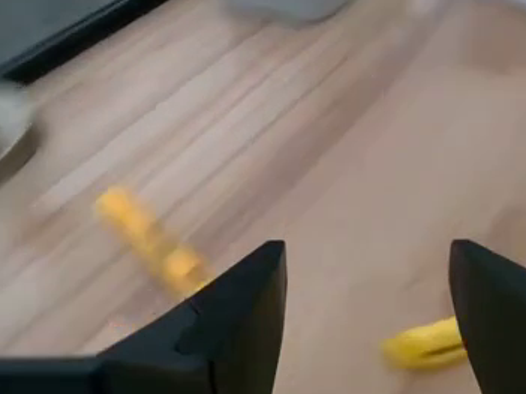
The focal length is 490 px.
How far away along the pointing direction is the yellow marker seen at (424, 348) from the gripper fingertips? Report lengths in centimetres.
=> 6.9 centimetres.
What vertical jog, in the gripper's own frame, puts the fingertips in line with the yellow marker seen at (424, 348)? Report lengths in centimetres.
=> Down by 7.8 centimetres.
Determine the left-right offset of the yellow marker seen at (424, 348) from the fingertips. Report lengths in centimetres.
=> Right by 3.0 centimetres.
